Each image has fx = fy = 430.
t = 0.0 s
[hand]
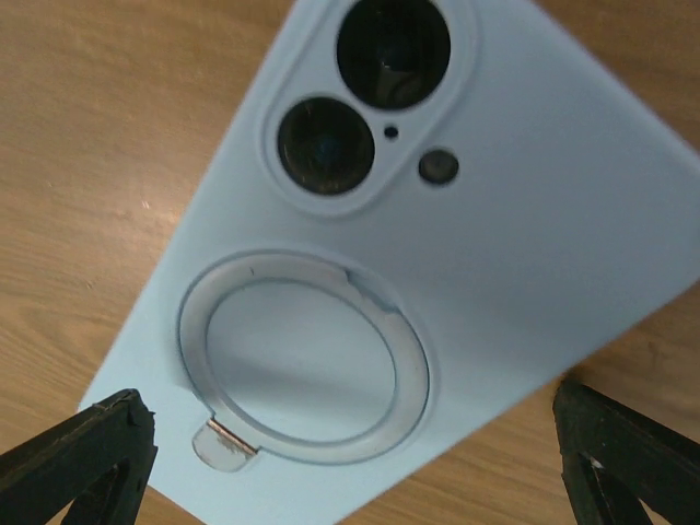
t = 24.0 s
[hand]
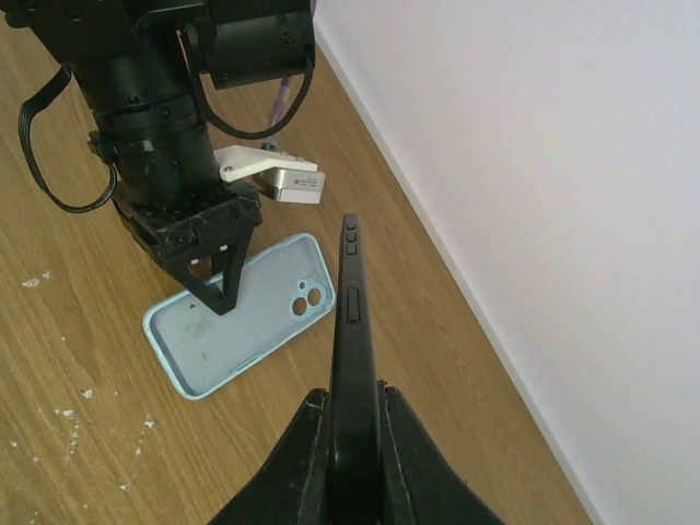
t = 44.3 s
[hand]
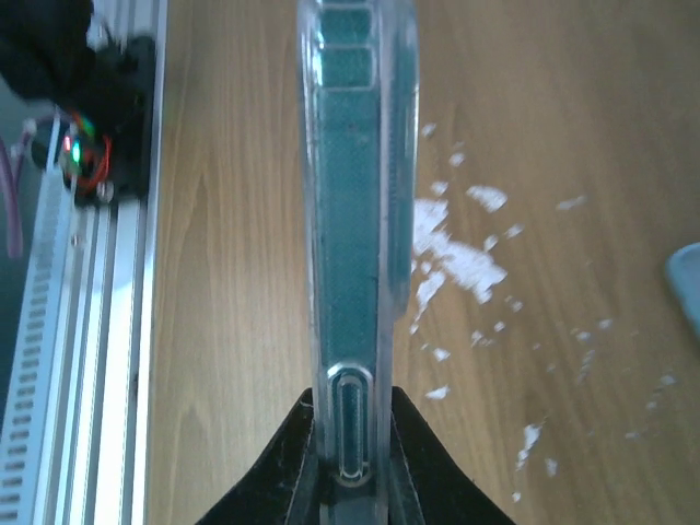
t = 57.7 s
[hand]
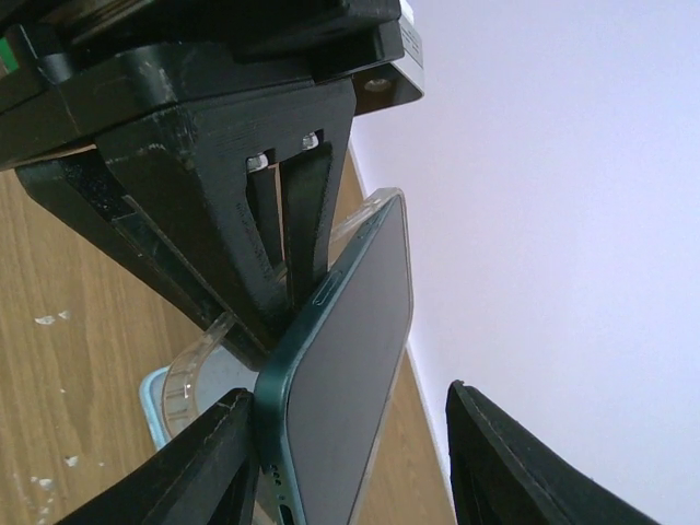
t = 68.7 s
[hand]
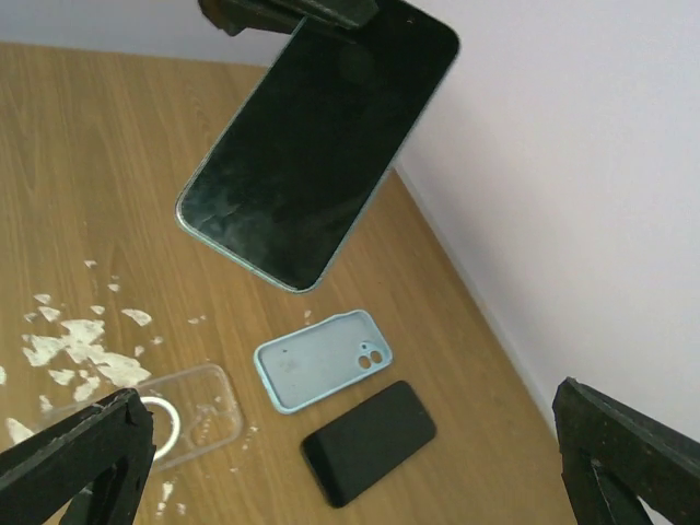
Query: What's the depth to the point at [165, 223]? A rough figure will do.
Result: Roughly 49 centimeters.
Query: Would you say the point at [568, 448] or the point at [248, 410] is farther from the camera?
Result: It's the point at [248, 410].
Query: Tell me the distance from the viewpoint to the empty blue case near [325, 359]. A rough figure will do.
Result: Roughly 47 centimeters.
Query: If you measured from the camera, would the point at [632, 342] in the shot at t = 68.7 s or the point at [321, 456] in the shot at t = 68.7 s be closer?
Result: The point at [321, 456] in the shot at t = 68.7 s, I think.
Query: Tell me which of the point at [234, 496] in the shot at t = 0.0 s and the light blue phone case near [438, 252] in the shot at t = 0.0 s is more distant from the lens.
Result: The point at [234, 496] in the shot at t = 0.0 s is the more distant one.
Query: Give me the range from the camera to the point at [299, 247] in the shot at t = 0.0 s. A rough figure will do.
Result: About 9 centimeters from the camera.
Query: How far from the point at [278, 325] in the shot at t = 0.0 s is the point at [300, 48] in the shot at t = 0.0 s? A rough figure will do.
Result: Roughly 6 centimeters.
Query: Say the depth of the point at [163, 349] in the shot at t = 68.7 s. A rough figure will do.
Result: Roughly 41 centimeters from the viewpoint.
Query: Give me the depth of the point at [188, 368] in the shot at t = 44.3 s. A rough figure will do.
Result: About 32 centimeters from the camera.
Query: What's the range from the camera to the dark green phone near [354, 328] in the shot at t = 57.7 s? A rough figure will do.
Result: Roughly 13 centimeters.
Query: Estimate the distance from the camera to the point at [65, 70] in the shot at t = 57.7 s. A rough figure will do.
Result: That's 7 centimeters.
